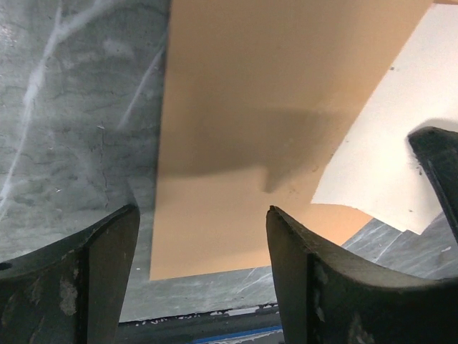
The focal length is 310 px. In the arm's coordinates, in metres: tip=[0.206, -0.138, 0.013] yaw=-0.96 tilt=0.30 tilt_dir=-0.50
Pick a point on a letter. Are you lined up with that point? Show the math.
Letter: pixel (411, 130)
Spot straight below the gripper: (197, 197)
Error right in the picture ≈ 0.106 m
Error up in the picture ≈ 0.028 m
Picture right, in the arm's axes = (cos(yaw), sin(yaw)) = (cos(-0.96), sin(-0.96)) = (0.574, -0.819)
Picture up, in the arm's axes = (-sin(yaw), cos(yaw)) = (0.819, 0.574)
Move = error right × picture right + error up × picture up = 0.106 × (0.574, -0.819) + 0.028 × (0.819, 0.574) = (0.084, -0.071) m
Goal = tip + move = (0.206, -0.138) + (0.084, -0.071) = (0.290, -0.209) m
Length of the move = √(0.084² + (-0.071)²) = 0.110 m
Lined up (within 0.02 m)? 0.110 ≥ 0.02, so no
